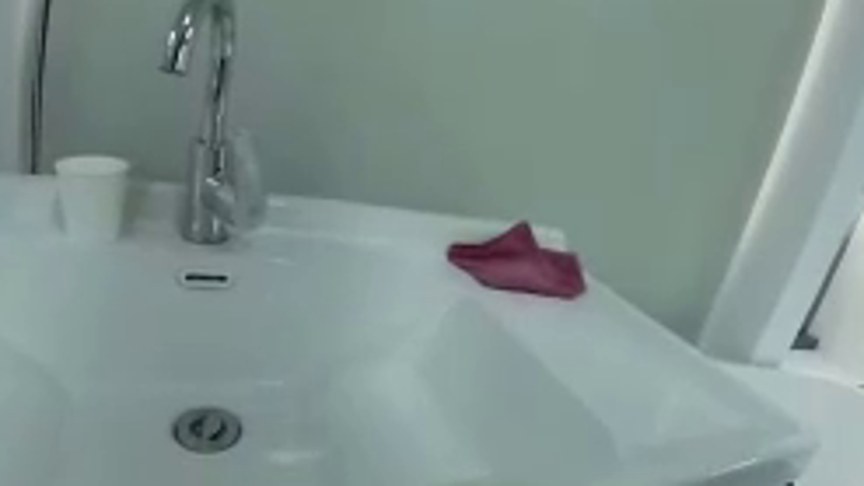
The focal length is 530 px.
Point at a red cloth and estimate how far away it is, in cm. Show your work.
Pixel: (519, 263)
Edge pixels: (449, 245), (577, 266)
Span in the image = √((577 − 449)² + (266 − 245)²) = 130 px
Physical span ≈ 19.0 cm
Depth = focal length × physical span / span in the image = 530 × 19.0 / 130 = 77.5 cm
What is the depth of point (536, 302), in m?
0.668
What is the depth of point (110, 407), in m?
0.454
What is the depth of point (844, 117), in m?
1.144
